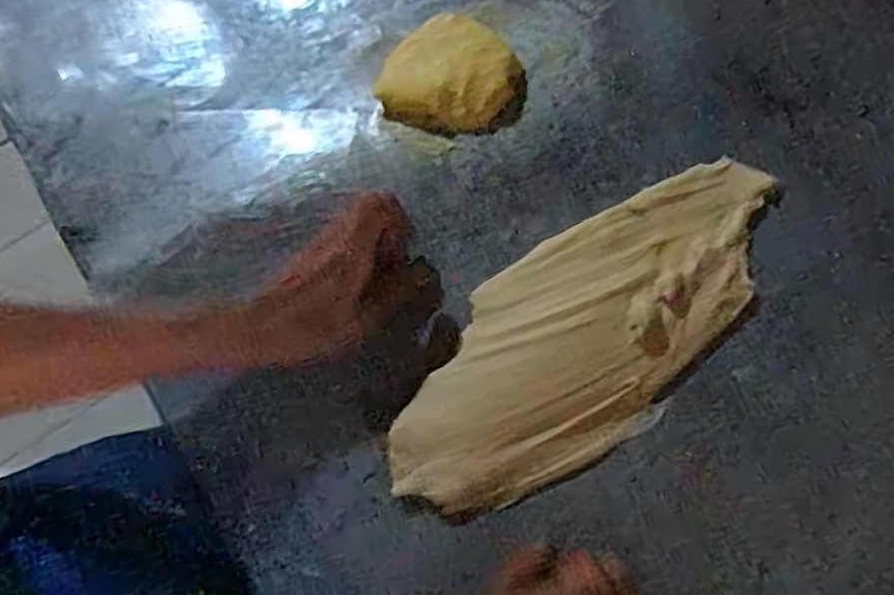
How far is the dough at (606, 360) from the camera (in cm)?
48.1
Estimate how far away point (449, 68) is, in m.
0.517
